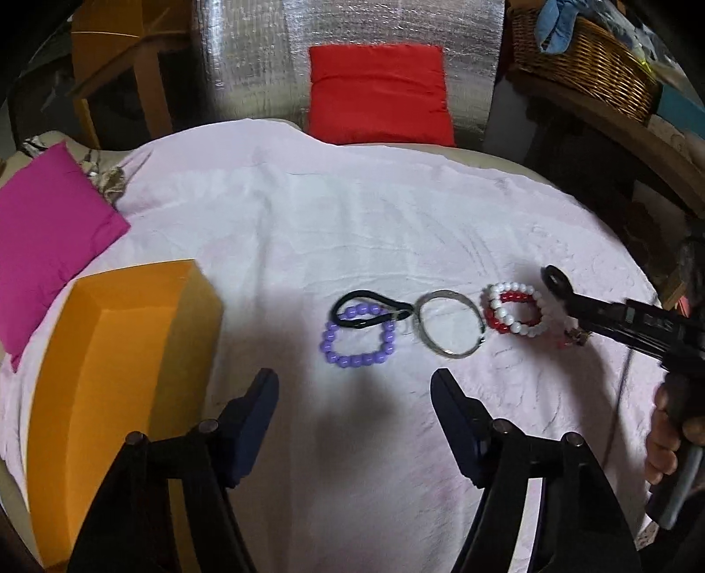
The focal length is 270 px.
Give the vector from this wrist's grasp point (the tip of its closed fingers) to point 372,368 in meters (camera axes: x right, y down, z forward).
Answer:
(0.016, 0.014, 0.068)

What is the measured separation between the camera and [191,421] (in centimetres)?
15.9

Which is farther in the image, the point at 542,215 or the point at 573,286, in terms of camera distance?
the point at 542,215

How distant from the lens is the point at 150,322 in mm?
222

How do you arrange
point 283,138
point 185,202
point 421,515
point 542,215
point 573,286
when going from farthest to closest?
1. point 283,138
2. point 185,202
3. point 542,215
4. point 573,286
5. point 421,515

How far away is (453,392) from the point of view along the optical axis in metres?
0.092

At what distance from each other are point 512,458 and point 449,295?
7.63 inches

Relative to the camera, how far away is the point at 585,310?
15.4 centimetres

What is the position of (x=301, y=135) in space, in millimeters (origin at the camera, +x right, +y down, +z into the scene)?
(-110, -361, 496)

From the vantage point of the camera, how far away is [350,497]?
14.3 cm

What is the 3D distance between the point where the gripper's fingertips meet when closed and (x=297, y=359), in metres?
0.086

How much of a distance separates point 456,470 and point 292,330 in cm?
16.7

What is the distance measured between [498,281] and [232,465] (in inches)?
10.79

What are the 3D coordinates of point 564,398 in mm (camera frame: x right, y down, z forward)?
(186, 84, 172)

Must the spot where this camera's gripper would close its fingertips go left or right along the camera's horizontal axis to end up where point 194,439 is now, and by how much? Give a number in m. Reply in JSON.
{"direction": "left", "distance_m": 0.047}

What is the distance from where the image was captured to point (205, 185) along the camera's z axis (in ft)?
1.372

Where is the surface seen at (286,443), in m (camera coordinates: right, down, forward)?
(-0.046, 0.097, 0.166)

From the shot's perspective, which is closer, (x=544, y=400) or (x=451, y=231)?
(x=544, y=400)

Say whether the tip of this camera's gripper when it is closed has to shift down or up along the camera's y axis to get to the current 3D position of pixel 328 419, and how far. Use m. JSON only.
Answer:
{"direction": "down", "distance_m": 0.047}

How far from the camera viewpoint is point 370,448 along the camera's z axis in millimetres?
164

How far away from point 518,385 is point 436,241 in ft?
0.583

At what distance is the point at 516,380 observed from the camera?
18.6 cm

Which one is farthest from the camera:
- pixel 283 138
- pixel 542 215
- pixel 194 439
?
pixel 283 138

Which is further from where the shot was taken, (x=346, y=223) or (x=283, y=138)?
(x=283, y=138)

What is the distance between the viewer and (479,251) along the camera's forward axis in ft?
0.914

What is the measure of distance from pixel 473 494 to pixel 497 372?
99 mm

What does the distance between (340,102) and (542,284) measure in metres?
0.656
